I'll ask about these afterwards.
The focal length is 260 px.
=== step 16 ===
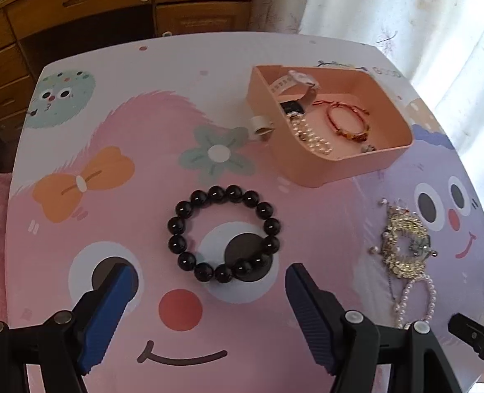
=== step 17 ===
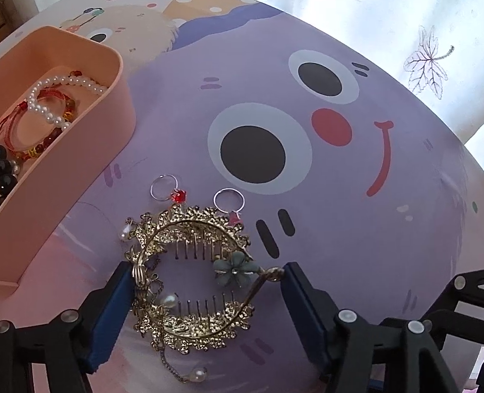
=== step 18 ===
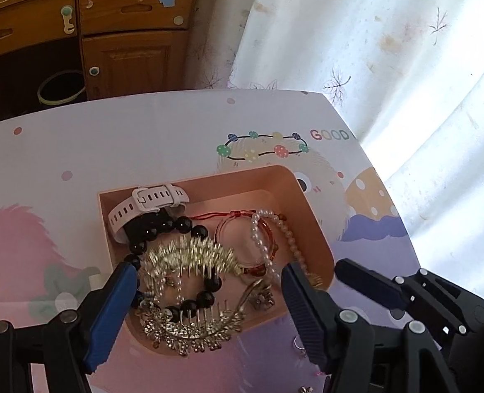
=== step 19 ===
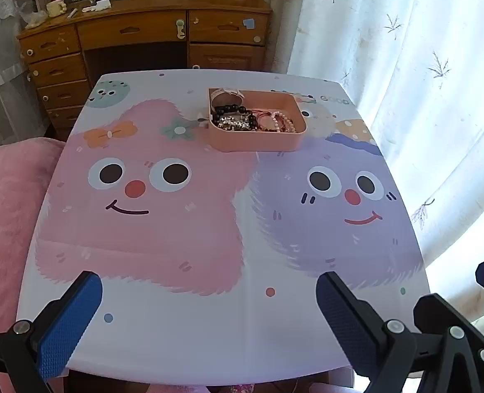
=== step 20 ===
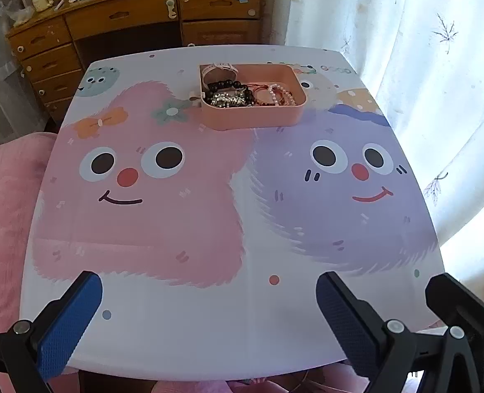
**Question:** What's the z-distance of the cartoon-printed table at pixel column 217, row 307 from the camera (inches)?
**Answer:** around 11.2 inches

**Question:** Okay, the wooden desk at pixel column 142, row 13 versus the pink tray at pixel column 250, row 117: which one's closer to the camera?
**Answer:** the pink tray

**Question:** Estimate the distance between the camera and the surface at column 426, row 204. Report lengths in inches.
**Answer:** around 14.8 inches

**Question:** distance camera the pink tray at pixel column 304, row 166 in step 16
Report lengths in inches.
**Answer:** around 8.8 inches

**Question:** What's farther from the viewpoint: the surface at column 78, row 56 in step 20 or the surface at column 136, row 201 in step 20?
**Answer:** the surface at column 78, row 56 in step 20

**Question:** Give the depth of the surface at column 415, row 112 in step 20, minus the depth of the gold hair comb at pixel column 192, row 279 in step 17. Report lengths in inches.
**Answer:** 10.5 inches

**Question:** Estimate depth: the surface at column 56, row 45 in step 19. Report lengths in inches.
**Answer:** around 30.8 inches

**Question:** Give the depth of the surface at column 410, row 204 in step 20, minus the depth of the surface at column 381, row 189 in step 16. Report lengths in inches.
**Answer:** 4.1 inches

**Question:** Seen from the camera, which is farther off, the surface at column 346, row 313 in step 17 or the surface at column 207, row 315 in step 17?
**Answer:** the surface at column 207, row 315 in step 17

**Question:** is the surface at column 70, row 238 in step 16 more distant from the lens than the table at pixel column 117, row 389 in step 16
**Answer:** yes

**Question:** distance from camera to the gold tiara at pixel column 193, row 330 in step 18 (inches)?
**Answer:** around 6.3 inches

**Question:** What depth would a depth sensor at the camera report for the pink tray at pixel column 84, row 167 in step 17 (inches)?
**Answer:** around 4.7 inches

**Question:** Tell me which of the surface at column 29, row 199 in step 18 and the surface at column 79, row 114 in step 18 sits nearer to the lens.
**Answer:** the surface at column 29, row 199 in step 18

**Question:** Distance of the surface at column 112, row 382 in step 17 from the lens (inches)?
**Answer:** around 3.8 inches

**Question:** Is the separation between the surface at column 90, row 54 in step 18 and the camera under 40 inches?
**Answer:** yes

